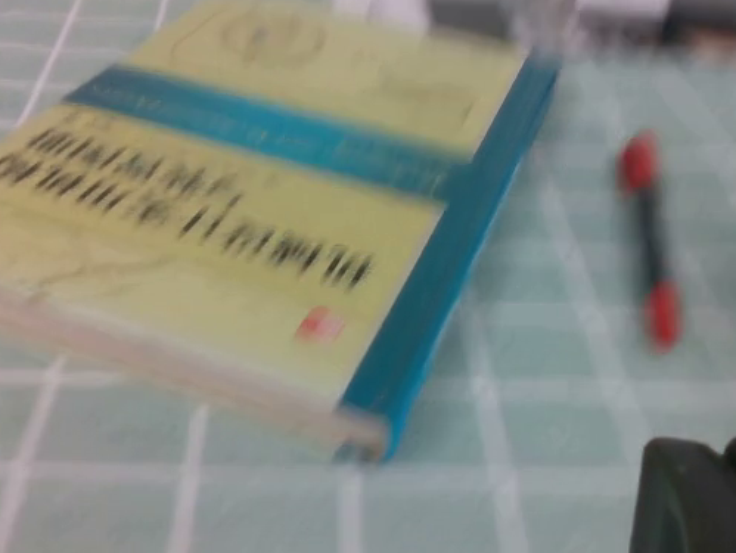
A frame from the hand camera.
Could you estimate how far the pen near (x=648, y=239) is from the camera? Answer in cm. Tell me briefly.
Roughly 37.2cm.
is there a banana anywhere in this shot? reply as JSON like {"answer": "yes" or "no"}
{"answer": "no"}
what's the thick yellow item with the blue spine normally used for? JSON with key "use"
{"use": "reading"}
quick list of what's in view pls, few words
yellow and blue book, red and black stick-like object, green checked cloth, blurry items at top, dark gripper tip
